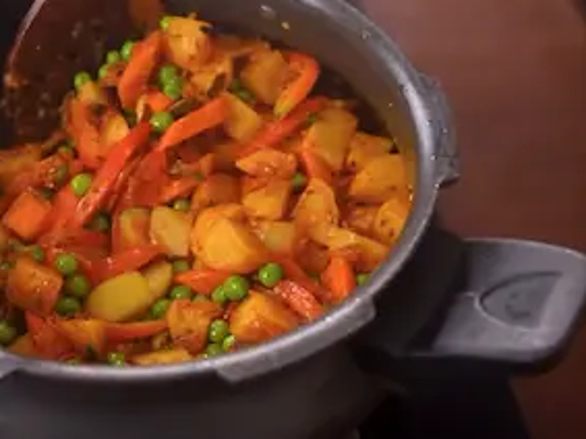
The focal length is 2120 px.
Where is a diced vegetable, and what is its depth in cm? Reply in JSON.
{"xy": [226, 243], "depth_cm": 82.0}
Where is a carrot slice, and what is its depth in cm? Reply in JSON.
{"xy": [110, 174], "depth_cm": 85.8}
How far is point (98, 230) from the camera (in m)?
0.858
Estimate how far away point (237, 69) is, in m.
0.882
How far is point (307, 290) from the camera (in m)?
0.796
